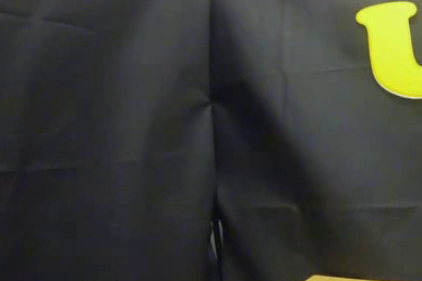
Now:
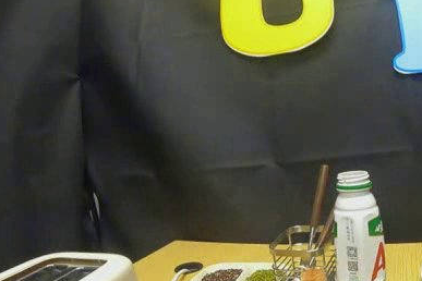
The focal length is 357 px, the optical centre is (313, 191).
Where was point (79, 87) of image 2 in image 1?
[210, 112]
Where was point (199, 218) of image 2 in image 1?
[346, 255]
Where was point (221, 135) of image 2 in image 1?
[376, 174]
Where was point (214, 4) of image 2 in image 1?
[361, 40]
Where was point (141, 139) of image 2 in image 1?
[285, 172]
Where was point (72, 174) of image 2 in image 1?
[202, 201]
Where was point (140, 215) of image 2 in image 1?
[278, 248]
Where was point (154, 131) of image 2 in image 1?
[301, 164]
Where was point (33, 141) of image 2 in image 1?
[164, 164]
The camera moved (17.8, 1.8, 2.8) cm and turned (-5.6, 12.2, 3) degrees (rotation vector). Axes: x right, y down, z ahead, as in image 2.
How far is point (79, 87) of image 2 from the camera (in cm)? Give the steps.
In image 1: (210, 112)
Lens distortion: too large to triangulate
Depth ~ 85.5 cm
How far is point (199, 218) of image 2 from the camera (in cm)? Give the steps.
In image 1: (346, 255)
Lens distortion: too large to triangulate
Depth ~ 85.2 cm
